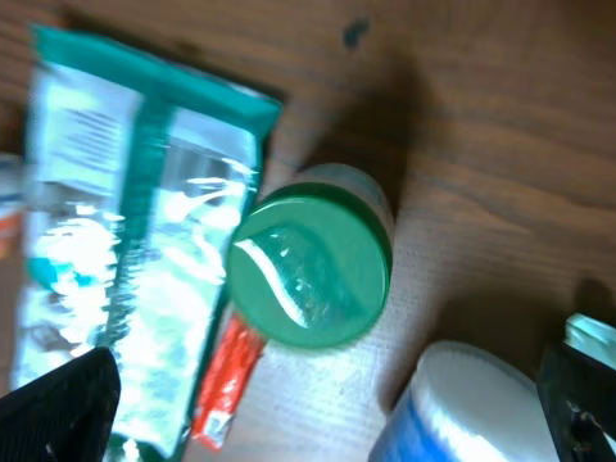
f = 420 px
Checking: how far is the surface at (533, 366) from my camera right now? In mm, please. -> 238 millimeters
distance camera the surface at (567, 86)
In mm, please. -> 194 millimeters
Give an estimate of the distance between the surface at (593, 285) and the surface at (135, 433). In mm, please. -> 314 millimeters
